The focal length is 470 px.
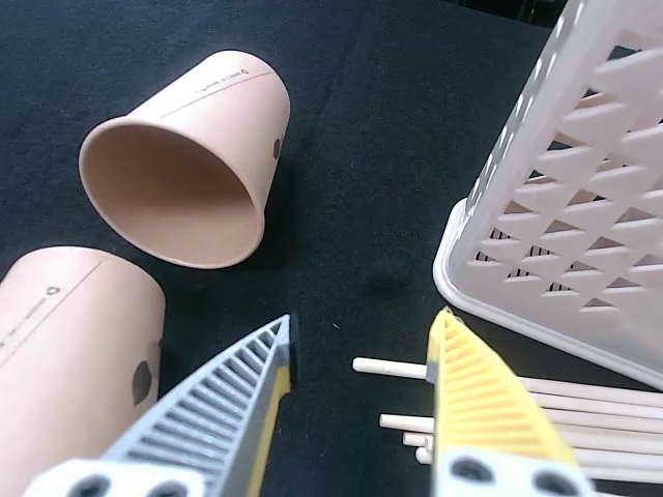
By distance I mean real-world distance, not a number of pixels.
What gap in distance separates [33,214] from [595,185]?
0.229 m

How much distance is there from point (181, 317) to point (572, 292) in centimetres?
15.7

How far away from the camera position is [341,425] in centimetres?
17.8

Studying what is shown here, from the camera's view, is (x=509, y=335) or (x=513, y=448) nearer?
(x=513, y=448)

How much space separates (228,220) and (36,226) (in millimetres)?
85

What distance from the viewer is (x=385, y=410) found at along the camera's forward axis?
182 mm

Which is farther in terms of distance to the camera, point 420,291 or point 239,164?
point 420,291

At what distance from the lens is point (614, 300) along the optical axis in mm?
182

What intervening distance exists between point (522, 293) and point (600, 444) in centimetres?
6.4

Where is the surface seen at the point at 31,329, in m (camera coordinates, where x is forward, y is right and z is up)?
(0.127, -0.077, -0.023)

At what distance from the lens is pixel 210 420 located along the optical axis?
0.090m

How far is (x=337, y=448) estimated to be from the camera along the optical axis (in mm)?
173

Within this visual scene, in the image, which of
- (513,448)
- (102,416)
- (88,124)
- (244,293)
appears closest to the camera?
(513,448)

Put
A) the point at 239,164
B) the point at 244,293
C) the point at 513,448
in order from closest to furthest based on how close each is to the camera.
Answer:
the point at 513,448 → the point at 239,164 → the point at 244,293

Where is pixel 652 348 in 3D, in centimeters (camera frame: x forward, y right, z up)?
(19.4, 13.6, -4.3)

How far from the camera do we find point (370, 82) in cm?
30.4

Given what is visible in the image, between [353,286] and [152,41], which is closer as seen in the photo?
[353,286]

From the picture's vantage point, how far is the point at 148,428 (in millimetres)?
86

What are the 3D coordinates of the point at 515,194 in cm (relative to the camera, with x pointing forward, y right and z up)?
(16.6, 6.9, 1.7)

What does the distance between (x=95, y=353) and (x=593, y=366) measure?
0.196 m

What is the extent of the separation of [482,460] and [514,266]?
12.6 cm

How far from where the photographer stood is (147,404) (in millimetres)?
142

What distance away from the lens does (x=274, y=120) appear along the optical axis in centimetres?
21.1
